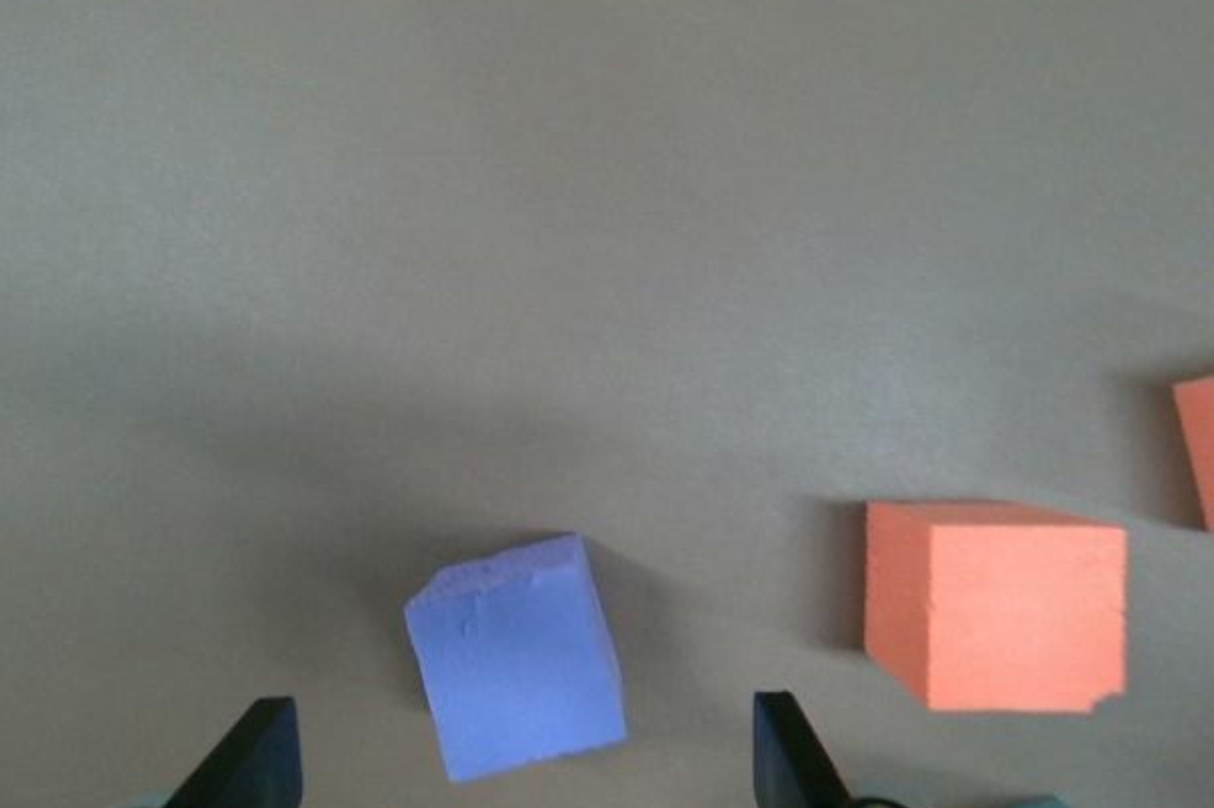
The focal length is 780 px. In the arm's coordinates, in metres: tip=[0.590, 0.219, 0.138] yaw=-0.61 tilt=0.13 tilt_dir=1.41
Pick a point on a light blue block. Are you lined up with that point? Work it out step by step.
Light blue block: at (523, 681)
Spot straight below the gripper: (556, 611)
Offset right in the picture: about -0.011 m
Offset up in the picture: about -0.022 m
Picture right, in the arm's axes = (cos(yaw), sin(yaw)) = (cos(-0.61), sin(-0.61)) = (0.820, -0.573)
Picture up, in the arm's axes = (-sin(yaw), cos(yaw)) = (0.573, 0.820)
Move = offset right * picture right + offset up * picture up = -0.011 * (0.820, -0.573) + (-0.022) * (0.573, 0.820) = (-0.022, -0.012) m
New position = tip + move = (0.590, 0.219) + (-0.022, -0.012) = (0.568, 0.207) m
Length of the move = sqrt((-0.022)^2 + (-0.012)^2) = 0.025 m
Lined up (within 0.02 m)? 0.025 >= 0.02, so no
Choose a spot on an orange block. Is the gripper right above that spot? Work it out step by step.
Orange block: at (995, 599)
Spot straight below the gripper: (556, 611)
Offset right in the picture: about 0.138 m
Offset up in the picture: about 0.003 m
Picture right, in the arm's axes = (cos(yaw), sin(yaw)) = (cos(-0.61), sin(-0.61)) = (0.820, -0.573)
Picture up, in the arm's axes = (-sin(yaw), cos(yaw)) = (0.573, 0.820)
Move = offset right * picture right + offset up * picture up = 0.138 * (0.820, -0.573) + 0.003 * (0.573, 0.820) = (0.115, -0.077) m
New position = tip + move = (0.590, 0.219) + (0.115, -0.077) = (0.705, 0.142) m
Length of the move = sqrt(0.115^2 + (-0.077)^2) = 0.138 m
Lined up (within 0.02 m)? 0.138 >= 0.02, so no
